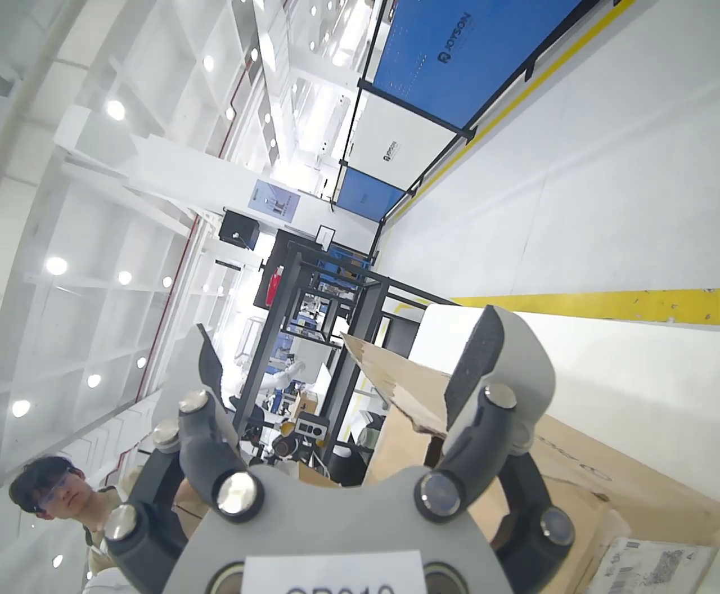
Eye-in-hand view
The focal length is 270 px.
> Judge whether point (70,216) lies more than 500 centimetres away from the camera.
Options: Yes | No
No
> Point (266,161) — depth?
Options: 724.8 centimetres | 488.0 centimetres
488.0 centimetres
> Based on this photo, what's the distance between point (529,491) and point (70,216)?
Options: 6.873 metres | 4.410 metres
4.410 metres
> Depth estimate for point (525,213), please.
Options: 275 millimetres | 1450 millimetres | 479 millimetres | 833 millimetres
1450 millimetres
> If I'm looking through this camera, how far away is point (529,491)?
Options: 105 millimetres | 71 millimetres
71 millimetres
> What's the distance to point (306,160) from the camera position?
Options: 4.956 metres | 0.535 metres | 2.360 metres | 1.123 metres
4.956 metres
